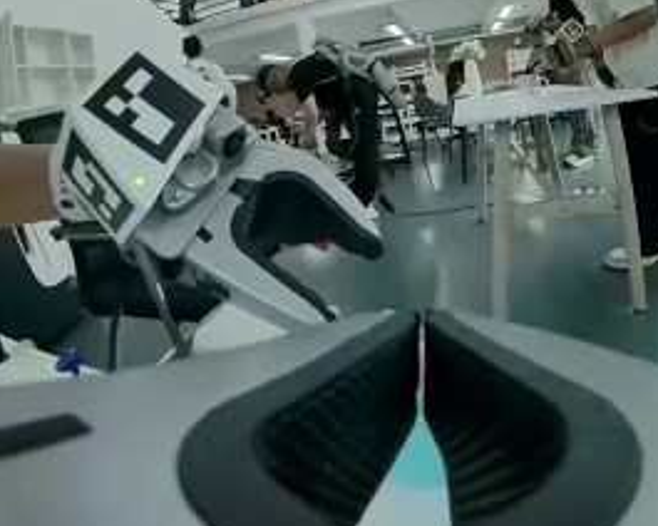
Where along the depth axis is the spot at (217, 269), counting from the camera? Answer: Its depth is about 21.8 centimetres.
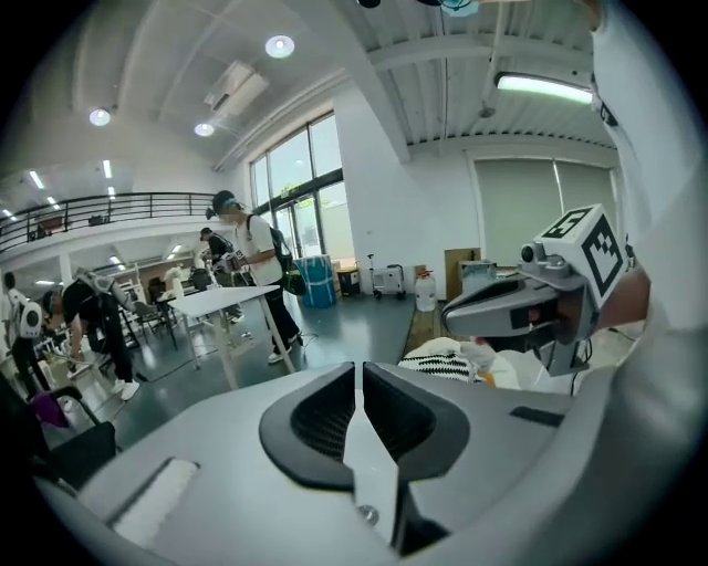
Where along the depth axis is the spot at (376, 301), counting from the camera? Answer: Its depth is about 280.6 centimetres.
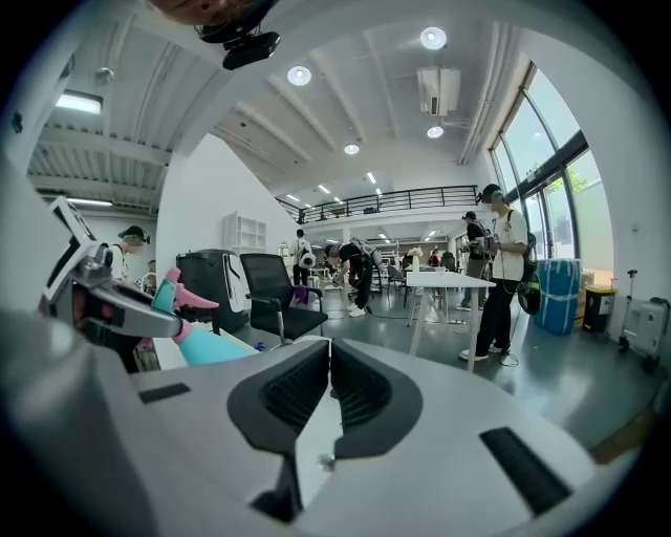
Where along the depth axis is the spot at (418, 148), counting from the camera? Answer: Its depth is about 477.9 centimetres.
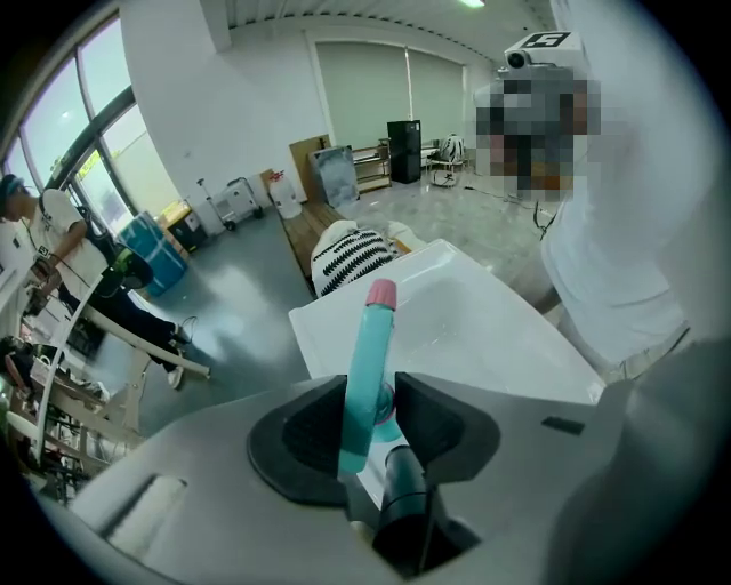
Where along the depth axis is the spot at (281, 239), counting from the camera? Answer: Its depth is about 154.5 centimetres.
